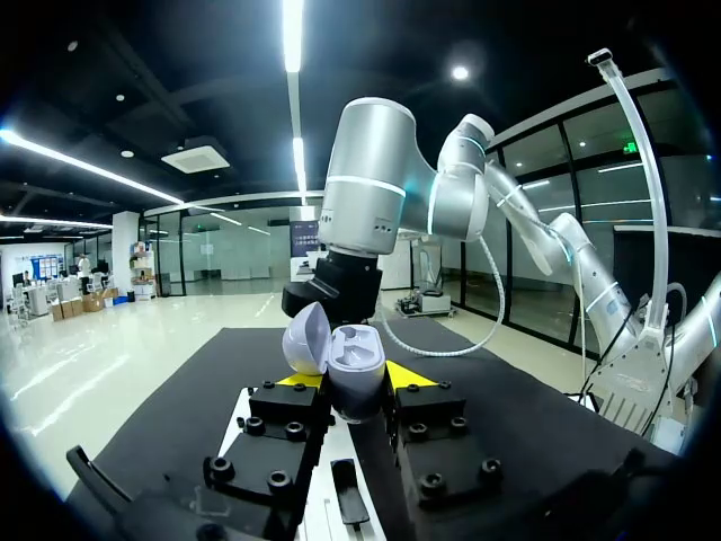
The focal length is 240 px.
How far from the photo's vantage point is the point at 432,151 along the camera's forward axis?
3.52 metres

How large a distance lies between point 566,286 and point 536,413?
96.64 inches

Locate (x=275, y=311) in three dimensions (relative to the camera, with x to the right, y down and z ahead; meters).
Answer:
(-1.348, 0.563, 3.415)

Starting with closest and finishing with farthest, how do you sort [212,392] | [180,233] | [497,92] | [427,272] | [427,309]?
[212,392]
[497,92]
[427,309]
[427,272]
[180,233]

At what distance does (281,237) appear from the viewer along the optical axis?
492.7cm

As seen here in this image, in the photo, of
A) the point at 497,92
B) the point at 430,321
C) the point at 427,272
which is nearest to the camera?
the point at 430,321

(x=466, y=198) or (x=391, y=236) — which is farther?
(x=466, y=198)

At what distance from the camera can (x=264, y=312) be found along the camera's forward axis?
3.33 m

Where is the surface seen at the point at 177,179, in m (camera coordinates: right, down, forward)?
(-3.593, -1.826, 3.248)

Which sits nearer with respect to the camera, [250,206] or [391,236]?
[391,236]

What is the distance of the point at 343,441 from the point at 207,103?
10.286 feet

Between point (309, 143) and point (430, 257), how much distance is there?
2499 millimetres

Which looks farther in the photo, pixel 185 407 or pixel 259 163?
pixel 259 163

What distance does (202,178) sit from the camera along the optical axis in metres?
3.55

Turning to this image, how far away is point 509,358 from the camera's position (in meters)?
1.73

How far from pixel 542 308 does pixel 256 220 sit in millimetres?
5395

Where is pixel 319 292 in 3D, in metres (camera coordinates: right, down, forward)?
(-0.050, 0.020, 0.264)

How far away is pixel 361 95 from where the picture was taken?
212.0 centimetres

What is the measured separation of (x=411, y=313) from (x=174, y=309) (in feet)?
13.53

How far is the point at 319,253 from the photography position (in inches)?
120.67

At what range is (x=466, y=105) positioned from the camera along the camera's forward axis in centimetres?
215.0

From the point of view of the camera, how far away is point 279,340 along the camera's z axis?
0.58 meters

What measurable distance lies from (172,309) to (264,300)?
1.87m
